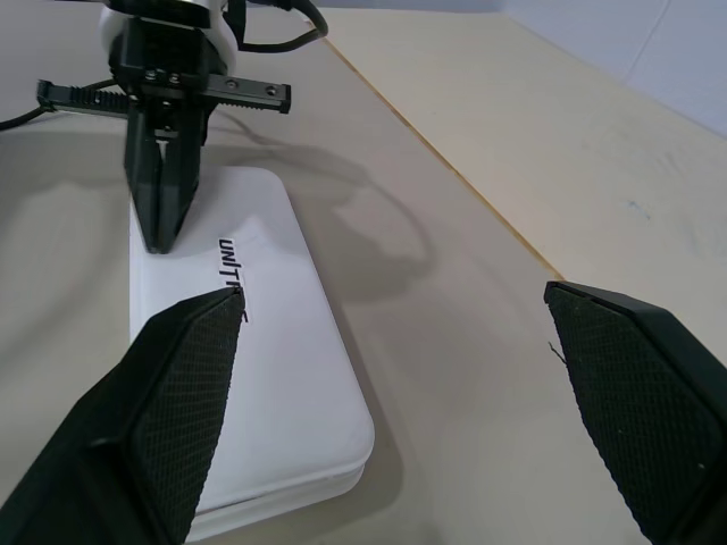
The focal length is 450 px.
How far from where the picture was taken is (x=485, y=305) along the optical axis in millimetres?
265

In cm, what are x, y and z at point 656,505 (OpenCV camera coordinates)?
(4.5, 3.5, 6.7)

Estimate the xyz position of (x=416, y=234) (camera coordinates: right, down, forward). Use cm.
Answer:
(4.0, -2.6, 30.4)

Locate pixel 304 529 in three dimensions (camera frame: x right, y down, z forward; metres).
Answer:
(-0.020, 0.095, 0.165)

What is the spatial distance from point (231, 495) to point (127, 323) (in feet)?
0.345

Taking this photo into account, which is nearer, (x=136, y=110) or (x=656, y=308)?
(x=656, y=308)

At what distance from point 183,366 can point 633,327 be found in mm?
72

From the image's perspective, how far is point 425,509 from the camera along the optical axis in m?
0.176

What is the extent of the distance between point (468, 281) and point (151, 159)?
0.624 ft

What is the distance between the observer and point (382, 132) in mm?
406

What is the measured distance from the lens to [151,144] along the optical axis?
8.56 inches

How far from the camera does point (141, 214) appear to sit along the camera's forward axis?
21.2 centimetres

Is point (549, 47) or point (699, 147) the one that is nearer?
point (699, 147)

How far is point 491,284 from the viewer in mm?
282

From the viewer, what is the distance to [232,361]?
0.094m

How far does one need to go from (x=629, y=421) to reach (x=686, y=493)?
0.043ft

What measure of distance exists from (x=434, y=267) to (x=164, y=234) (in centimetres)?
15.8

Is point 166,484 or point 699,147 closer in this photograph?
point 166,484

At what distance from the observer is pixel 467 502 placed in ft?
0.590

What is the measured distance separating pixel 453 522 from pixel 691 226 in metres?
0.353

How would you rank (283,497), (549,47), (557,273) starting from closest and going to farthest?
(283,497), (557,273), (549,47)

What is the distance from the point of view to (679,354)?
65 millimetres

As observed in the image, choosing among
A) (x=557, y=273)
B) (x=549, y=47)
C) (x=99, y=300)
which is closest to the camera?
(x=99, y=300)
